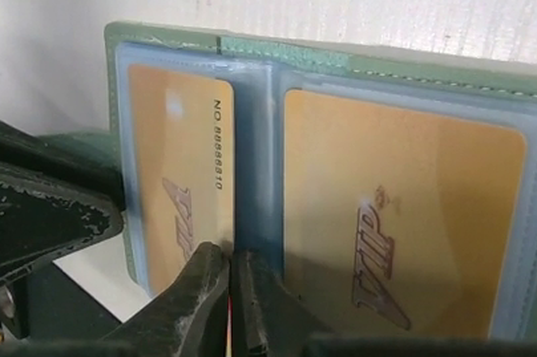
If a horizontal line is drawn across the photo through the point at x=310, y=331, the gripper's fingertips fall above it.
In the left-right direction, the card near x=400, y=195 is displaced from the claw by 37 mm to the right.
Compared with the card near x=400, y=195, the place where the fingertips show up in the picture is lower.
